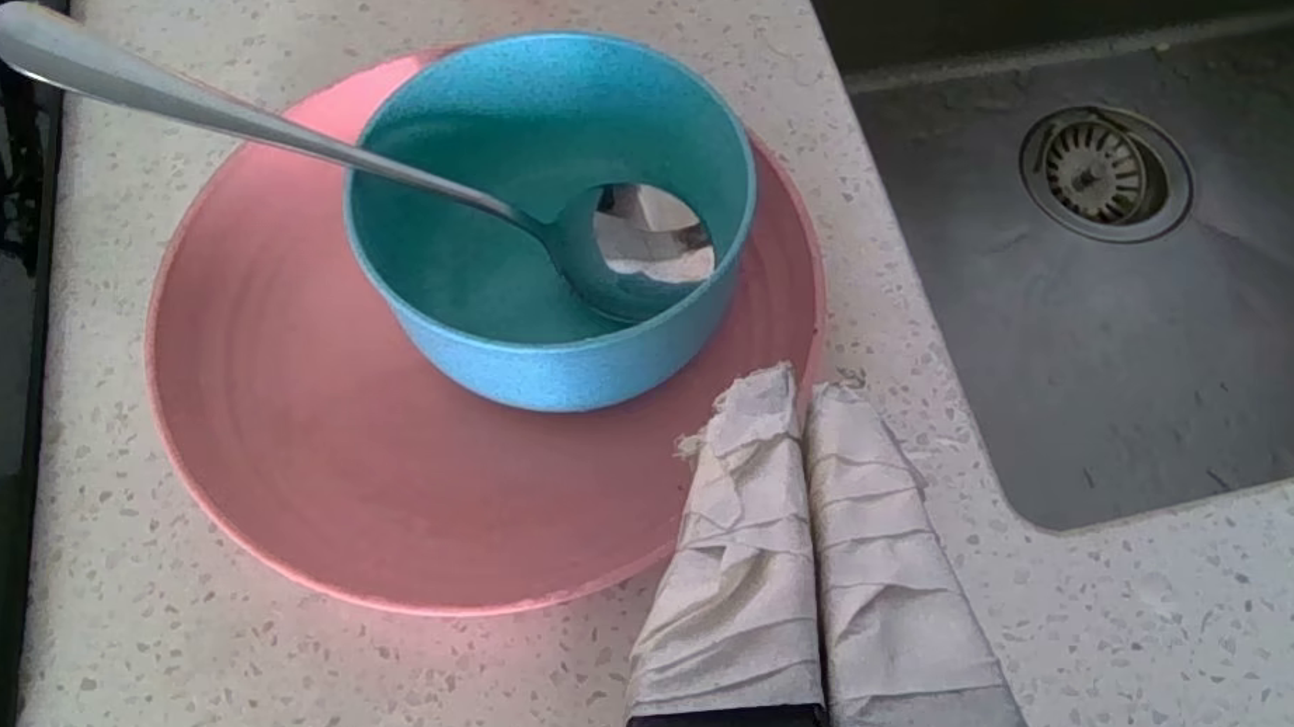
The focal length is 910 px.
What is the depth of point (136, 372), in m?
0.293
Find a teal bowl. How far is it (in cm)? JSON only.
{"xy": [541, 114], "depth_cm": 29.6}
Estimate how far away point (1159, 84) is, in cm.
66.7
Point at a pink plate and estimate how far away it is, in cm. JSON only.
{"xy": [428, 500], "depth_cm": 26.5}
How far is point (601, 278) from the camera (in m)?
0.275
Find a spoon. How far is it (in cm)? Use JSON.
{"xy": [628, 244], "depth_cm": 27.3}
